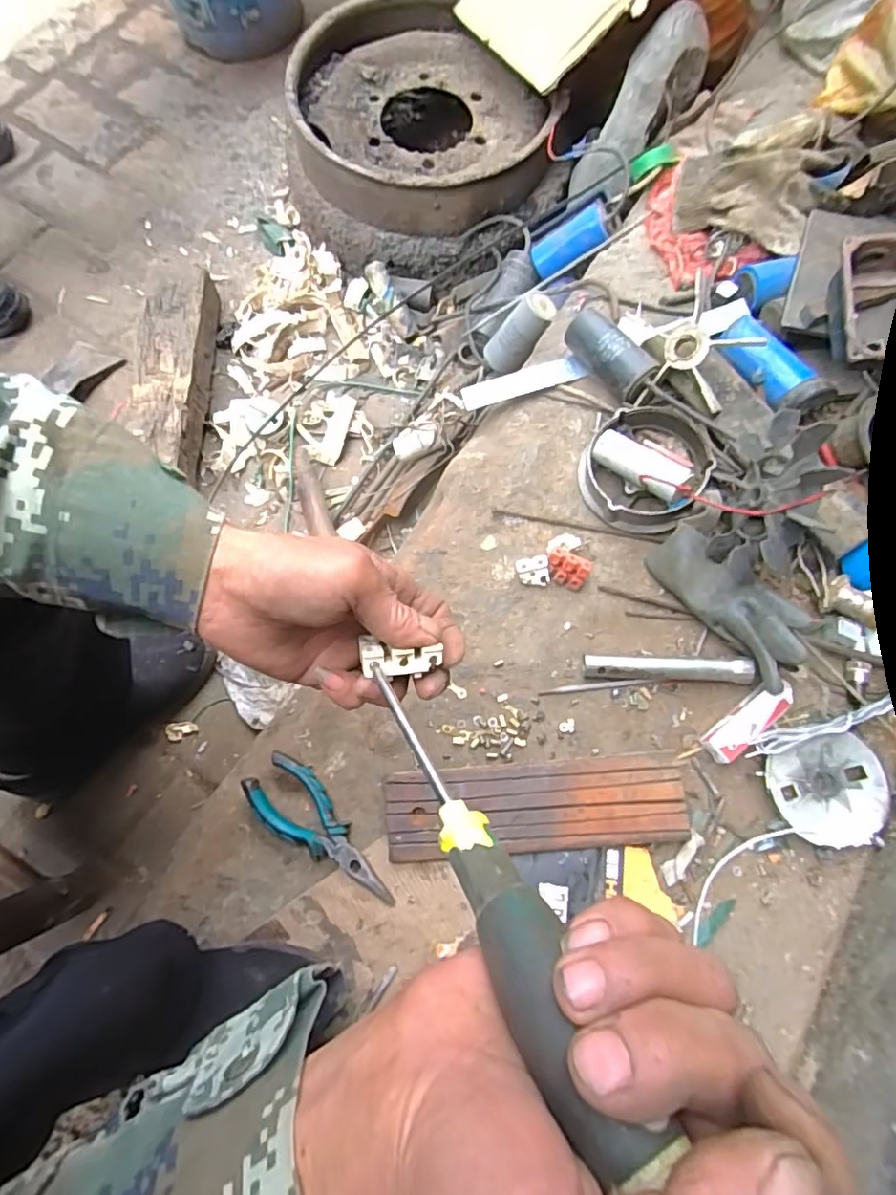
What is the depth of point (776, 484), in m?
0.477
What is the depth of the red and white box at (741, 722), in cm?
53.0
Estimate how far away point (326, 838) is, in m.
0.489
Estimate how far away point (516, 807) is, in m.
0.494
